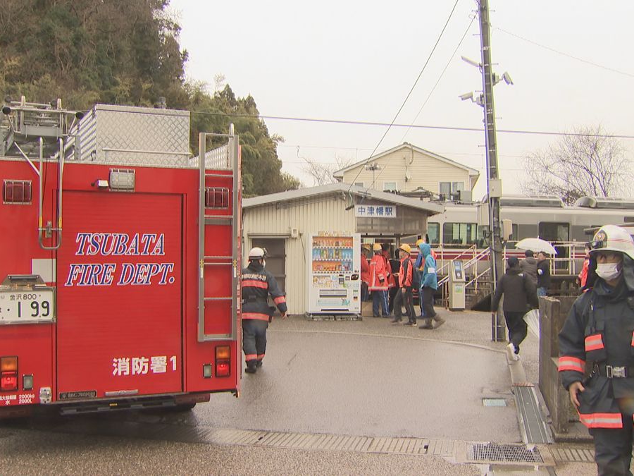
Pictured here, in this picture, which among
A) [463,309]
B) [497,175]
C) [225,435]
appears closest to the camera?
[225,435]

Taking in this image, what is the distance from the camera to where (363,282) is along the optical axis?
62.8 feet

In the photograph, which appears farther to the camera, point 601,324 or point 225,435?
point 225,435

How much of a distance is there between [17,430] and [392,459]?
154 inches

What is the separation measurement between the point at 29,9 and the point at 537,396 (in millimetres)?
35514

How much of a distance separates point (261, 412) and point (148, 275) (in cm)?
258

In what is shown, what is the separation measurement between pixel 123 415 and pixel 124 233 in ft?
9.19

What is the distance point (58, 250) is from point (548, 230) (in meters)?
23.9

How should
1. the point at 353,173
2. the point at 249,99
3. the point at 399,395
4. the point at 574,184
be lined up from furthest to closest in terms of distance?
the point at 249,99 → the point at 574,184 → the point at 353,173 → the point at 399,395

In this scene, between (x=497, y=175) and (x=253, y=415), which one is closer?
(x=253, y=415)

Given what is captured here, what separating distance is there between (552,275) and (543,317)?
1739 cm

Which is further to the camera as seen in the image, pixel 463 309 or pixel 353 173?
pixel 353 173

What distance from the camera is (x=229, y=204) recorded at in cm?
602

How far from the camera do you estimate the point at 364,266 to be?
18.4m

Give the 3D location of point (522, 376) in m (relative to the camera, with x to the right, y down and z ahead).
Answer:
(3.04, 2.05, 9.46)

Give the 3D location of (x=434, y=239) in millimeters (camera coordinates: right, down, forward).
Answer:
(4762, 57, 25795)

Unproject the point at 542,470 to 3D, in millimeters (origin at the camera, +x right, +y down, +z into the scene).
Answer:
(1939, 1990, 5474)

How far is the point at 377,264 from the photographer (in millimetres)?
17099

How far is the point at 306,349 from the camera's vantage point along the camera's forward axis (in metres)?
11.9

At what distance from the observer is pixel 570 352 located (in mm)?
4229

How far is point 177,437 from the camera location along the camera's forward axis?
6577mm

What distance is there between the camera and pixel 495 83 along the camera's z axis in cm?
1374

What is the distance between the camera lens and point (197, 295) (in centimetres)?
597
